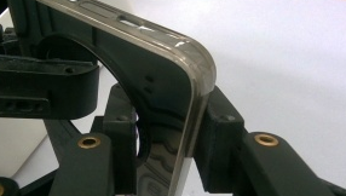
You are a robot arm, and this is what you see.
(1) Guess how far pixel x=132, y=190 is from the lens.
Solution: 0.082 meters.
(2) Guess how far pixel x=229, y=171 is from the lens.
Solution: 0.084 meters.
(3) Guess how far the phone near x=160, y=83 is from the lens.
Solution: 0.080 meters.
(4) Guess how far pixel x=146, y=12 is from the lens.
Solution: 0.377 meters.
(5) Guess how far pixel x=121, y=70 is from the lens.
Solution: 0.084 meters.
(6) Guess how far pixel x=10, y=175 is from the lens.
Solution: 0.265 meters.
